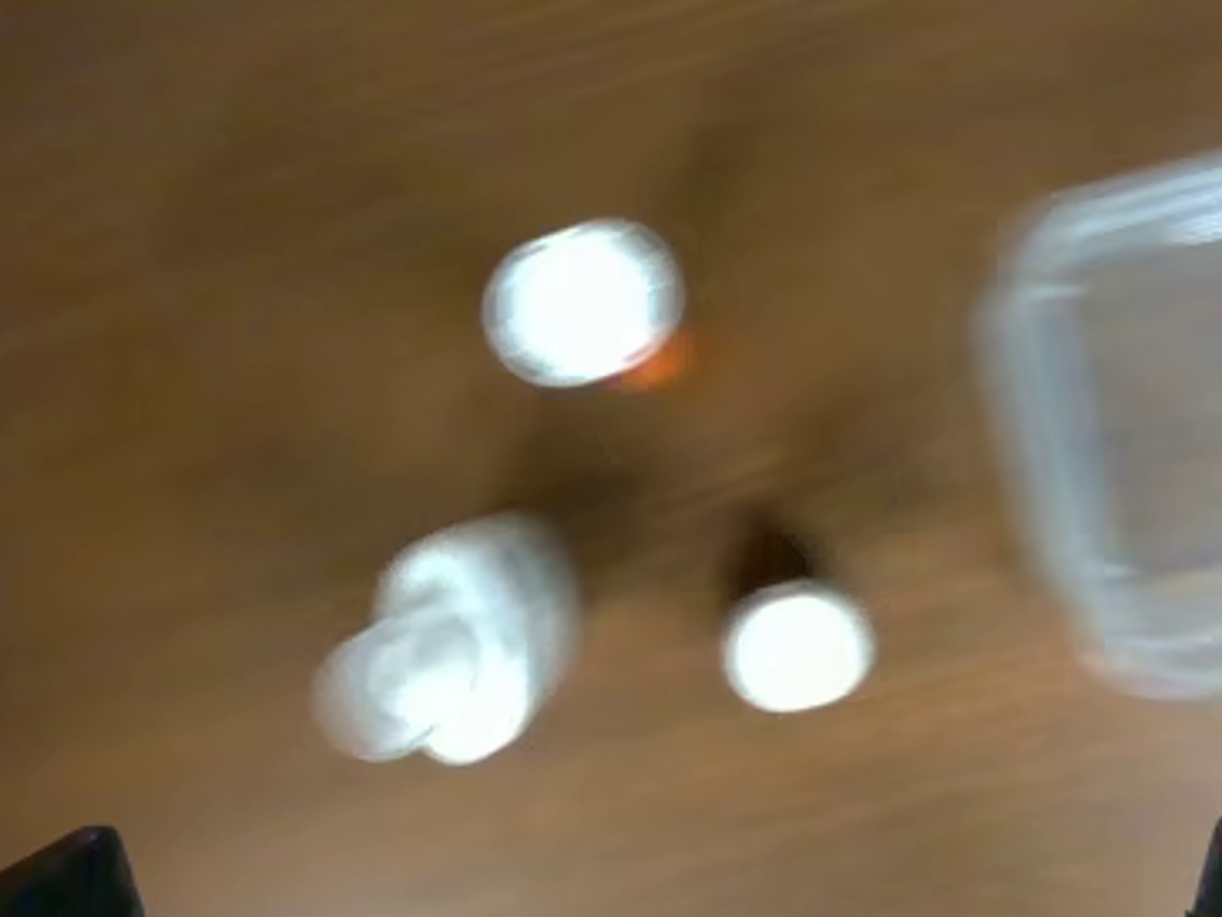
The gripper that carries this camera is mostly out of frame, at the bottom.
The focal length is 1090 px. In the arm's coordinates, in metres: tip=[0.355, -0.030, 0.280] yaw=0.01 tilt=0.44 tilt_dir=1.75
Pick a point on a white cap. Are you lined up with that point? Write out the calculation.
White cap: at (797, 656)
Where the gripper would land: (740, 574)
Offset right in the image ≈ 0.016 m
Offset up in the image ≈ -0.010 m
Image right, in the arm's axes = (cos(yaw), sin(yaw)) = (cos(0.01), sin(0.01)) = (1.000, 0.010)
Image up, in the arm's axes = (-sin(yaw), cos(yaw)) = (-0.010, 1.000)
Move = offset right * image right + offset up * image up = 0.016 * (1.000, 0.010) + (-0.010) * (-0.010, 1.000) = (0.016, -0.010) m
New position = tip + move = (0.355, -0.030) + (0.016, -0.010) = (0.371, -0.040) m
Length of the move = sqrt(0.016^2 + (-0.010)^2) = 0.019 m
Lined up (within 0.02 m)? 0.019 < 0.02, so yes
